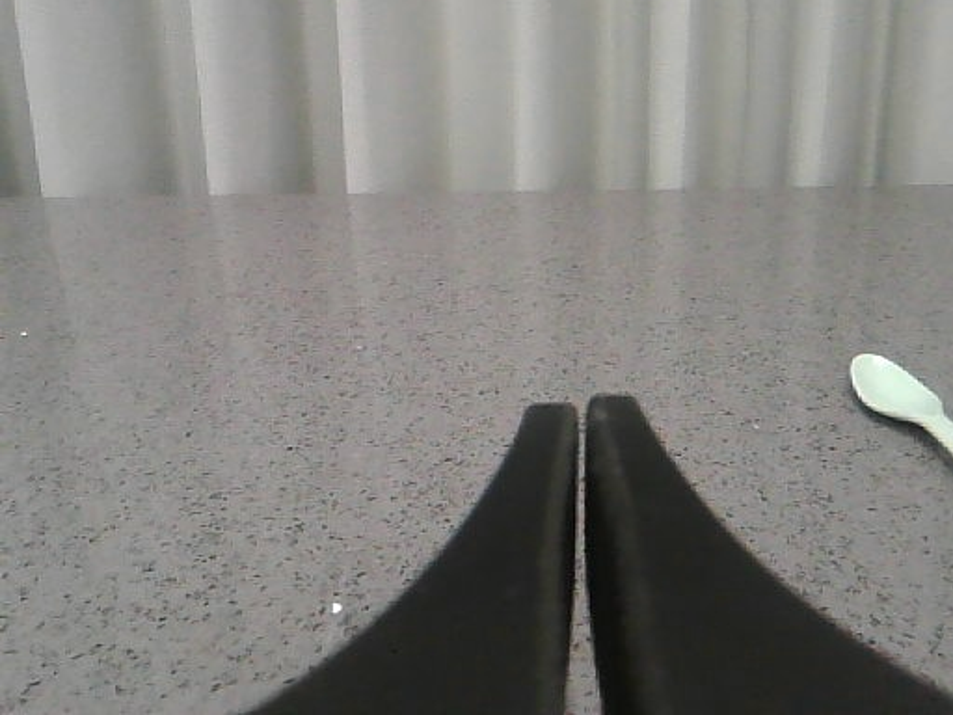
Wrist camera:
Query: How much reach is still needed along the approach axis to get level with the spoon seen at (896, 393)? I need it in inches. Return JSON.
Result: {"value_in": 9.9}
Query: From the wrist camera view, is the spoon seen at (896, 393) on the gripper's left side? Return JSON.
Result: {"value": false}
